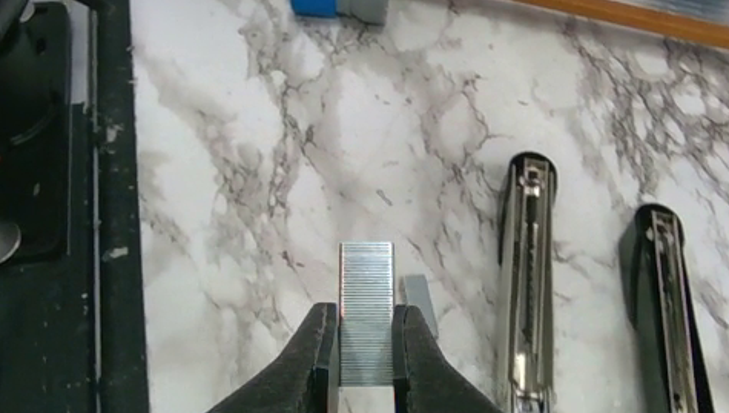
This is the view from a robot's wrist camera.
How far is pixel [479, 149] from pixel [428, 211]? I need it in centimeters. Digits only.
5.8
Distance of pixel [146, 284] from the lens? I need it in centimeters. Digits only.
34.5
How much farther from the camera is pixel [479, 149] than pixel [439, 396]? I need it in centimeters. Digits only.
31.8
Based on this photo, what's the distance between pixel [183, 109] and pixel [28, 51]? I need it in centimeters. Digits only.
8.8
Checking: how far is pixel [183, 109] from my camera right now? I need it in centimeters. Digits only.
41.6
